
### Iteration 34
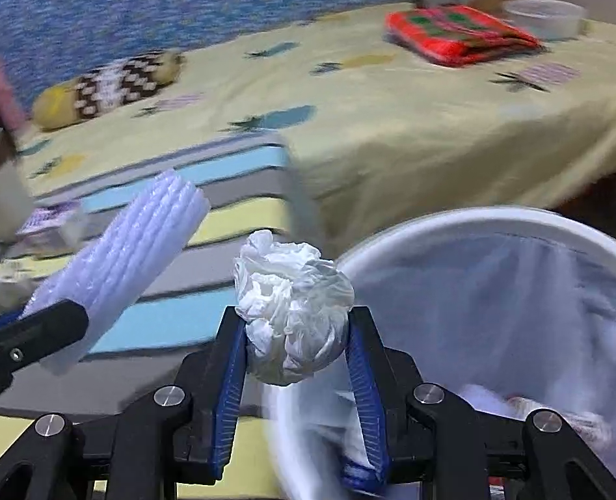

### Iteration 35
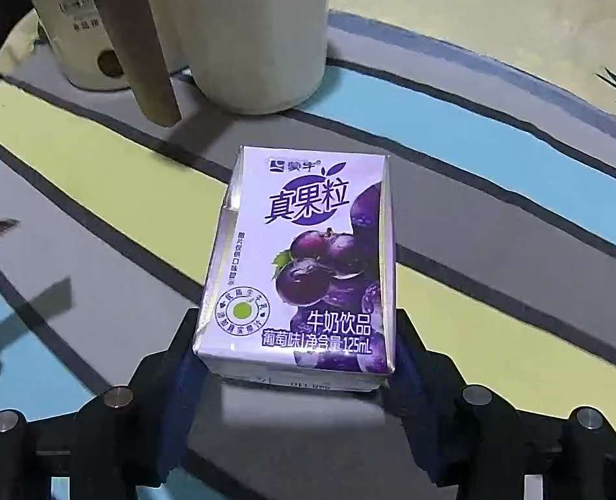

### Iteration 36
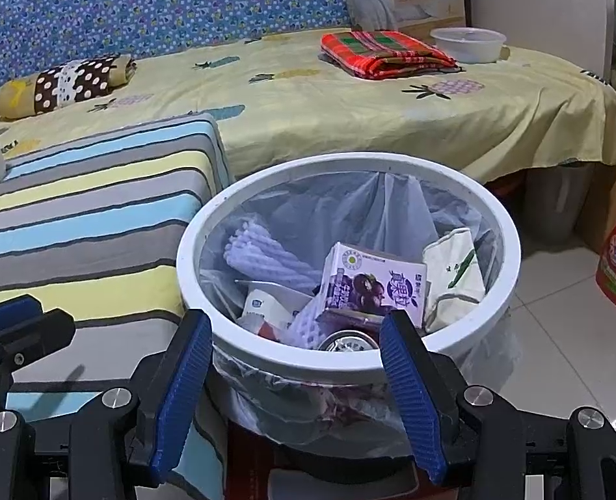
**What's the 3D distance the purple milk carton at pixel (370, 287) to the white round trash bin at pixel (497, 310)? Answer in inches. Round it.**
4

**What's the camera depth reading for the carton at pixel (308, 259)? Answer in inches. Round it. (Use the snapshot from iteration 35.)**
4

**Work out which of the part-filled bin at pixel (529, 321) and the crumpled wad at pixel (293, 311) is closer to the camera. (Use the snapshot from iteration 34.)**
crumpled wad

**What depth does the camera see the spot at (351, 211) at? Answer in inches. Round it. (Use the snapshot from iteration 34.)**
23

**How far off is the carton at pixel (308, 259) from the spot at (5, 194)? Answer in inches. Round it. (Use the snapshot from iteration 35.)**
7

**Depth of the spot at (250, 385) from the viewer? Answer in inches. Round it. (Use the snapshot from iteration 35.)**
5

